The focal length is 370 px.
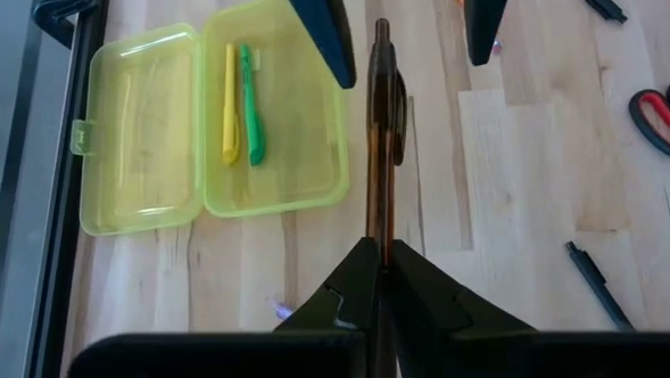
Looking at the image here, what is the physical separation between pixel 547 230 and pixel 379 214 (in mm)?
275

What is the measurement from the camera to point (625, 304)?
29.3cm

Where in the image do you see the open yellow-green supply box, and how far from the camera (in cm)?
(287, 163), 37.3 cm

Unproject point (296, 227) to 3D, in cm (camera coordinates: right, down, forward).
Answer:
(-3.7, 3.7, 35.7)

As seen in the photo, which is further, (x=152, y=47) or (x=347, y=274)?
(x=152, y=47)

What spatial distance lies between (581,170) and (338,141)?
0.741 feet

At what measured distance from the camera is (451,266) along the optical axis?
0.324 meters

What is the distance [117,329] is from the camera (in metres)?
0.367

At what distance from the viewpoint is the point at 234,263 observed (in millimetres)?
360

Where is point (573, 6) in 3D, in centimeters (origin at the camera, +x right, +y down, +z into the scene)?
(23.8, -18.2, 35.6)

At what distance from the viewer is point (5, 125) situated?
153.7 centimetres

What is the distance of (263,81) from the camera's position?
39.7cm

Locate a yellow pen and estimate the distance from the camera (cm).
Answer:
(229, 101), 39.1 cm

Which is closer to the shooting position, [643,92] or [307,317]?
[307,317]

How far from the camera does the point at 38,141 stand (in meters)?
1.493

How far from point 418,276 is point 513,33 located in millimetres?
368

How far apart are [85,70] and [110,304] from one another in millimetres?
267

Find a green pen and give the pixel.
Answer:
(250, 107)

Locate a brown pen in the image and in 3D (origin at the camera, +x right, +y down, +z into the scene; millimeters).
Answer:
(379,130), at (14, -18, 115)

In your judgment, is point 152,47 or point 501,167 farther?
point 152,47

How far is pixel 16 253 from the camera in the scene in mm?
1402
